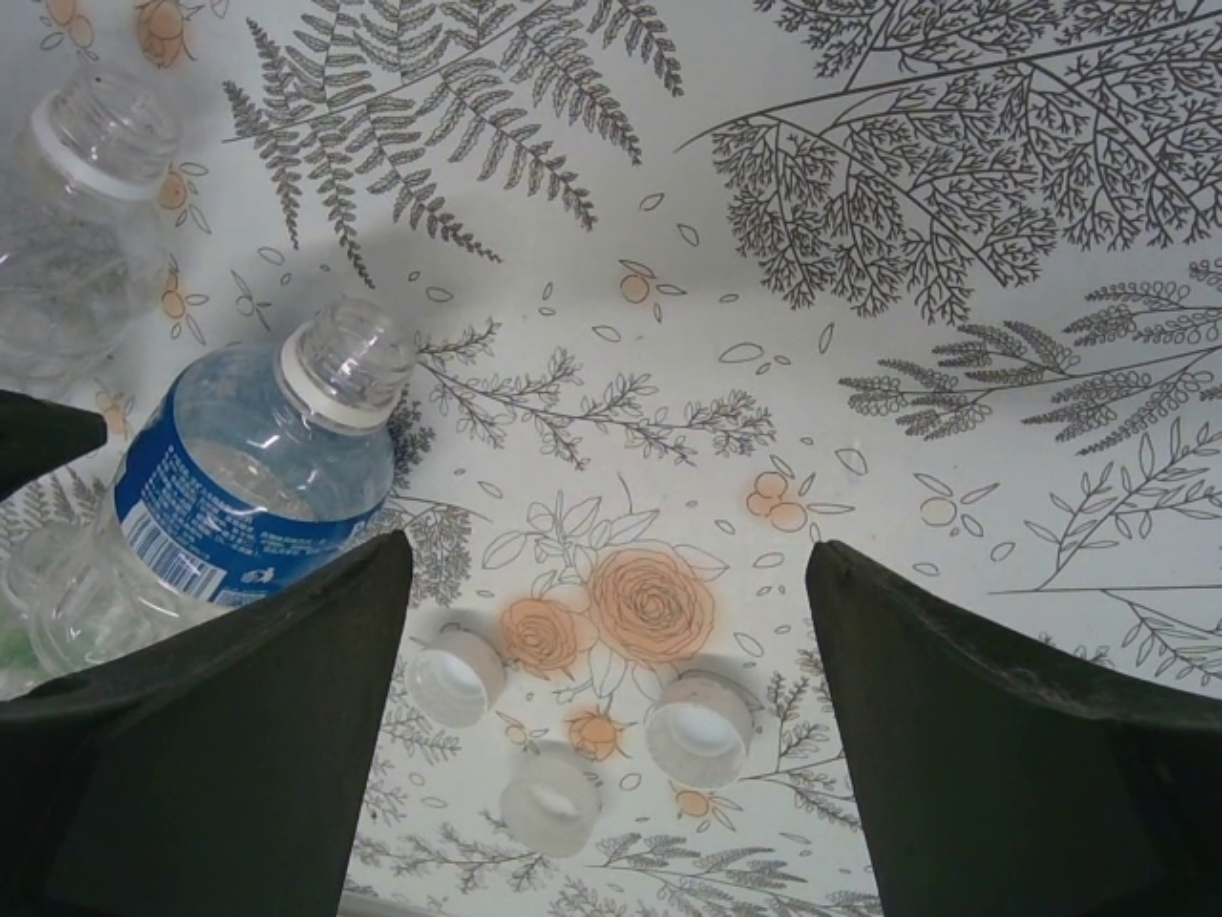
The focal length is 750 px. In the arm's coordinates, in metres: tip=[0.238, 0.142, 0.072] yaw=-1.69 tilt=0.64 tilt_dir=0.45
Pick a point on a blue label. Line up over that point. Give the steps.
Blue label: pixel (218, 549)
Going straight down, the gripper lands at: (693, 456)
Gap right in the picture ≈ -0.108 m
Gap up in the picture ≈ -0.019 m
Picture right, in the arm's axes = (cos(yaw), sin(yaw)) = (cos(-1.69), sin(-1.69)) = (-0.119, -0.993)
Picture up, in the arm's axes = (-sin(yaw), cos(yaw)) = (0.993, -0.119)
Move = gap right * picture right + gap up * picture up = -0.108 * (-0.119, -0.993) + (-0.019) * (0.993, -0.119) = (-0.006, 0.110) m
New position = tip + move = (0.238, 0.142) + (-0.006, 0.110) = (0.232, 0.252) m
Length of the move = sqrt((-0.006)^2 + 0.110^2) = 0.110 m
Lined up before the move (within 0.02 m)? 0.110 >= 0.02, so no
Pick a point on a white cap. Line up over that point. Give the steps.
White cap: pixel (697, 734)
Going straight down, the gripper lands at: (693, 456)
Gap right in the picture ≈ 0.007 m
Gap up in the picture ≈ -0.084 m
Picture right, in the arm's axes = (cos(yaw), sin(yaw)) = (cos(-1.69), sin(-1.69)) = (-0.119, -0.993)
Picture up, in the arm's axes = (-sin(yaw), cos(yaw)) = (0.993, -0.119)
Move = gap right * picture right + gap up * picture up = 0.007 * (-0.119, -0.993) + (-0.084) * (0.993, -0.119) = (-0.084, 0.003) m
New position = tip + move = (0.238, 0.142) + (-0.084, 0.003) = (0.154, 0.145) m
Length of the move = sqrt((-0.084)^2 + 0.003^2) = 0.084 m
Lined up before the move (within 0.02 m)? 0.084 >= 0.02, so no
